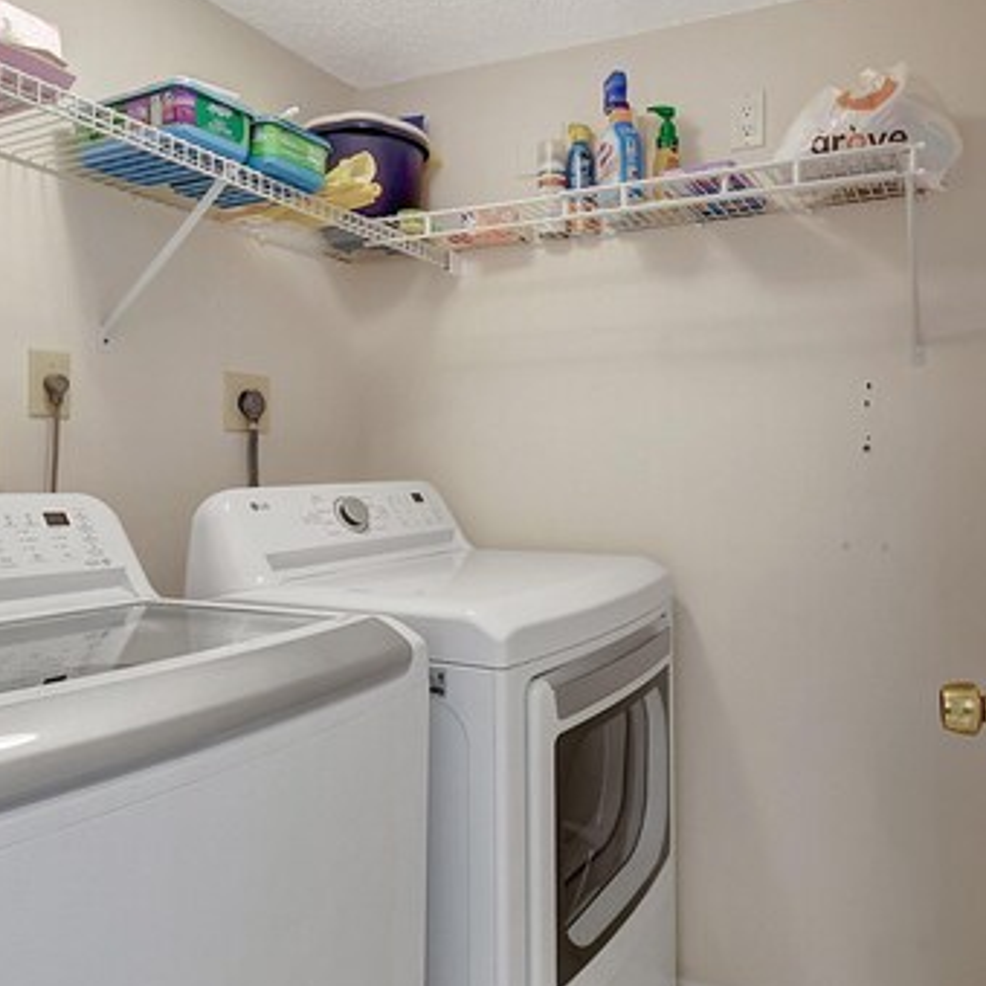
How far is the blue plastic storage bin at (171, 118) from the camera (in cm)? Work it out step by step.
Edges: (82, 130), (248, 162)
Real span ≈ 27.8 cm
Apparent span = √((248 − 82)² + (162 − 130)²) = 169 px
Focal length ≈ 920 px
Depth = focal length × real span / apparent span = 920 × 27.8 / 169 = 151.3 cm
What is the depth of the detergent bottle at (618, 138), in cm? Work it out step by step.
Edges: (613, 70), (623, 205)
Real span ≈ 28.7 cm
Apparent span = √((623 − 613)² + (205 − 70)²) = 135 px
Depth = focal length × real span / apparent span = 920 × 28.7 / 135 = 195.6 cm
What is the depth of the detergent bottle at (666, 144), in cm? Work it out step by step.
Edges: (662, 104), (667, 173)
Real span ≈ 14.9 cm
Apparent span = √((667 − 662)² + (173 − 104)²) = 69 px
Depth = focal length × real span / apparent span = 920 × 14.9 / 69 = 198.7 cm
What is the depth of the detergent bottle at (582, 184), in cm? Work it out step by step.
Edges: (578, 123), (584, 233)
Real span ≈ 23.8 cm
Apparent span = √((584 − 578)² + (233 − 123)²) = 110 px
Depth = focal length × real span / apparent span = 920 × 23.8 / 110 = 199.1 cm
